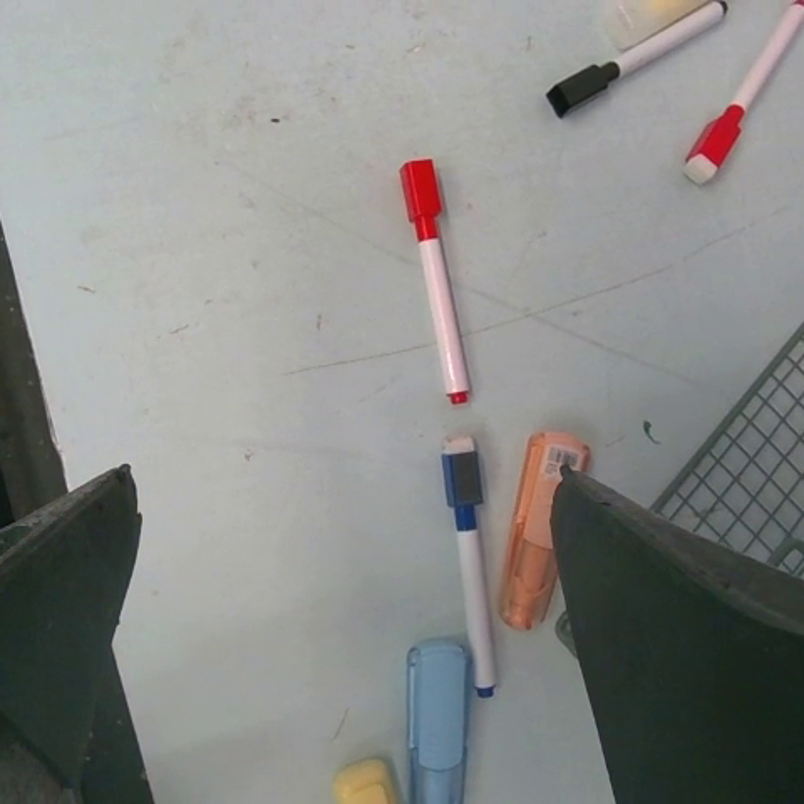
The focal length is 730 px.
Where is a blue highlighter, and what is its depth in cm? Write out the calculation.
Position in the image: (436, 657)
Endpoints: (409, 721), (466, 721)
Apparent size = 466 - 409 = 57 px
Real size ≈ 2.4 cm
Depth = focal length · real size / apparent size = 730 · 2.4 / 57 = 30.7 cm
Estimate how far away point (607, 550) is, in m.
0.117
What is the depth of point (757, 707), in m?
0.074
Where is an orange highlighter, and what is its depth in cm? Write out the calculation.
Position in the image: (530, 577)
Endpoints: (520, 628), (562, 433)
Apparent size = √((562 - 520)² + (628 - 433)²) = 199 px
Real size ≈ 8.5 cm
Depth = focal length · real size / apparent size = 730 · 8.5 / 199 = 31.2 cm
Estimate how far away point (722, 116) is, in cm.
33.9
